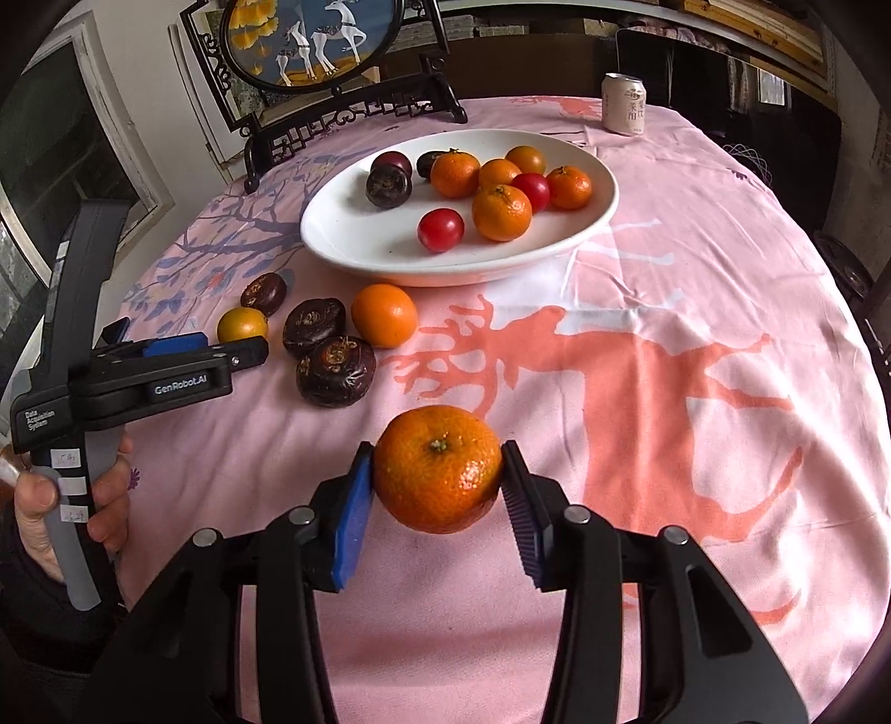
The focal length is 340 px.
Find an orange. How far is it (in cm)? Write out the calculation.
Pixel: (437, 456)
Edges: (373, 469), (500, 469)
Size in pixels = 500 − 373 = 127 px
Real size ≈ 4.1 cm
Depth = focal length × real size / size in pixels = 340 × 4.1 / 127 = 11.0 cm
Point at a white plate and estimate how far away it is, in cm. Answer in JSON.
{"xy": [372, 242], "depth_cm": 25.2}
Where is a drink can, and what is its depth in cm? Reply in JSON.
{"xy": [620, 94], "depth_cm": 30.2}
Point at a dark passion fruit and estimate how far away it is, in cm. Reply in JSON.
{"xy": [335, 373], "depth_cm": 16.8}
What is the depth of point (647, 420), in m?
0.138
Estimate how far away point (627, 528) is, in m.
0.115
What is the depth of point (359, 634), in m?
0.106
